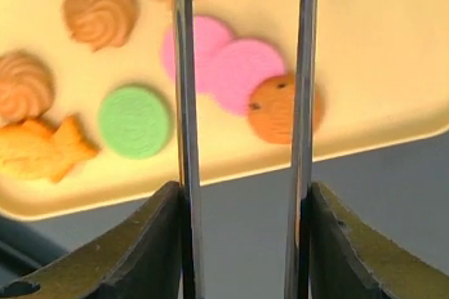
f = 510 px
### To push the green cookie seen at x=133, y=115 off the farther of the photo's left and right edges, which side of it do I poke, left or right?
A) right
B) left
B

### To swap the green cookie seen at x=133, y=115 and the orange cookie seen at x=30, y=151, which way should someone at the camera slide the green cookie seen at x=133, y=115, right or left?
A) right
B) left
B

